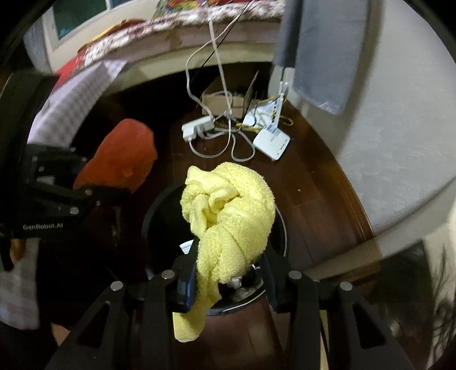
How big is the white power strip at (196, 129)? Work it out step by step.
Real size ≈ 13.4 cm
Edges: (182, 135), (213, 123)
Apparent size = sqrt((213 - 182)^2 + (135 - 123)^2) = 33 px
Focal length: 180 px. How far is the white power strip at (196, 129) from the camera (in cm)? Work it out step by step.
Distance = focal length * real size / apparent size = 180 * 13.4 / 33 = 73.1 cm
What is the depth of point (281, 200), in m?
0.562
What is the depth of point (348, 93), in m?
0.256
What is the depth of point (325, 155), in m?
0.581
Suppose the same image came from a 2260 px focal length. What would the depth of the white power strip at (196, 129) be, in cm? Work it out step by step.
Distance = focal length * real size / apparent size = 2260 * 13.4 / 33 = 917.7 cm
